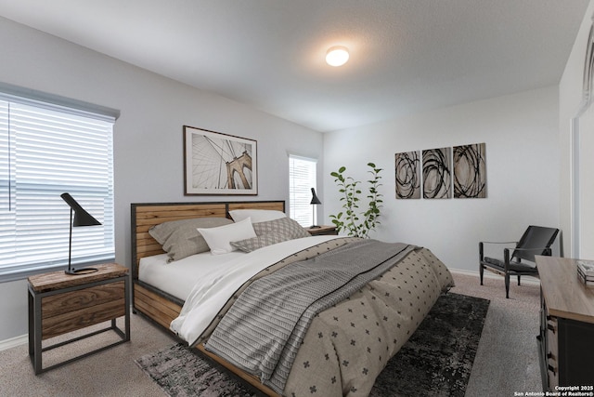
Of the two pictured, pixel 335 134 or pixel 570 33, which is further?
pixel 335 134

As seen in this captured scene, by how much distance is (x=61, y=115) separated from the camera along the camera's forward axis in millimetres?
2459

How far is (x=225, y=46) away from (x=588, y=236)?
3.47m

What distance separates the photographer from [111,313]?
7.15 feet

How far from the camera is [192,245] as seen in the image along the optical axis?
106 inches

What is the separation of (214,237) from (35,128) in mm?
1766

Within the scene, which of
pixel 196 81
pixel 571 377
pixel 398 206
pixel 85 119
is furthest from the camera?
pixel 398 206

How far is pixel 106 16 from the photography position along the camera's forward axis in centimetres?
211

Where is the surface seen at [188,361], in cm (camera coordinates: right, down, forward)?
(-78, 117, 196)

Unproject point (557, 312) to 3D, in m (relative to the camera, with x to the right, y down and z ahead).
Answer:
(0.97, 0.43, 1.02)

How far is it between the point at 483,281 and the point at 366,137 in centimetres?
295

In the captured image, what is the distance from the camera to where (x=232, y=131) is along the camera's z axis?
3.91m

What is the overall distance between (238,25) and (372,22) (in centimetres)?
109

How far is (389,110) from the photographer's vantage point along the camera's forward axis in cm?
432

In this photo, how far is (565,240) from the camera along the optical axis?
303 cm

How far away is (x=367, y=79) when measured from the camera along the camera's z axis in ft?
10.6

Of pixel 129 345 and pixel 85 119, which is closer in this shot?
pixel 129 345

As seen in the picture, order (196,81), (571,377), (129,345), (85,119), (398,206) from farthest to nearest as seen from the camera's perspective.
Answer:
(398,206), (196,81), (85,119), (129,345), (571,377)

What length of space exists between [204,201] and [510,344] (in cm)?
338

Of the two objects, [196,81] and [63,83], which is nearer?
[63,83]

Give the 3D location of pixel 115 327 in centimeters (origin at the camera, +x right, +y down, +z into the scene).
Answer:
(-162, 115, 243)

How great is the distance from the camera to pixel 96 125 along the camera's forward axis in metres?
2.66

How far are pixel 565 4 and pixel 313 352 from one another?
2966 millimetres
